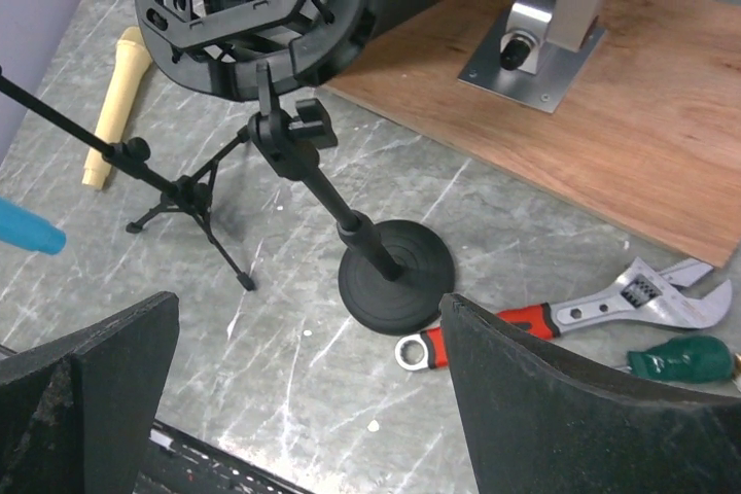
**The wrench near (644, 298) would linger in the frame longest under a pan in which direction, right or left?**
Right

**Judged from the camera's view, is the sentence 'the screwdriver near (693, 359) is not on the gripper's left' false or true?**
True

